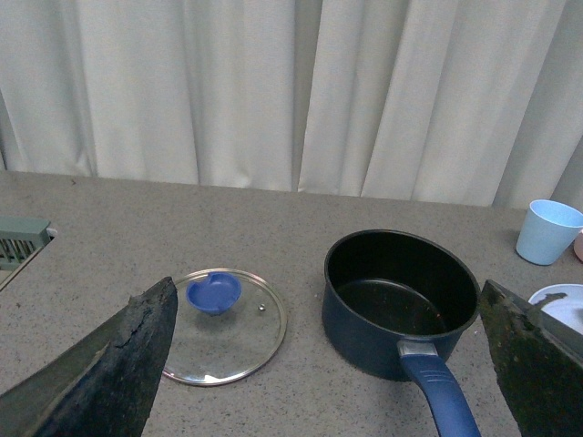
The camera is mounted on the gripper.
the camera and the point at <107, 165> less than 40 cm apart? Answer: no
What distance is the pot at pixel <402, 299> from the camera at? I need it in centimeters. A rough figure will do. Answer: about 48 cm
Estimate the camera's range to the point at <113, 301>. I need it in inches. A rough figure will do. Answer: about 18 in
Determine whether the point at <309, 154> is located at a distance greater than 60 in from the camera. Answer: no
